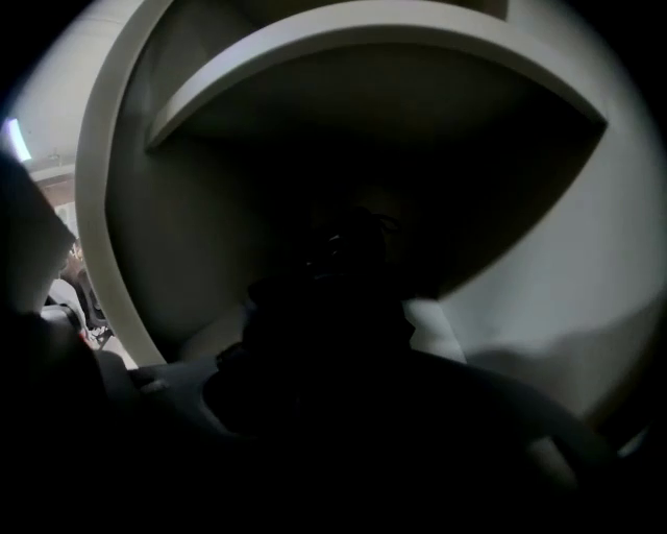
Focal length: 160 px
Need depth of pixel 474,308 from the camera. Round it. About 13 cm
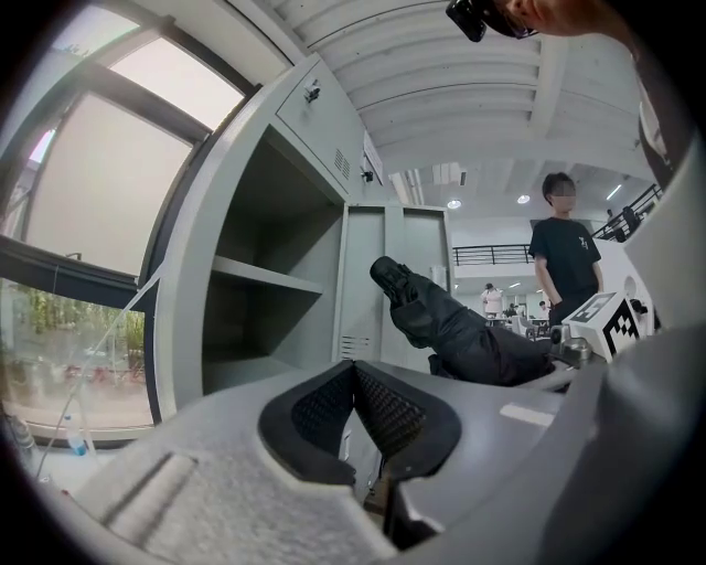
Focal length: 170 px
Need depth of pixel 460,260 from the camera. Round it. About 522 cm
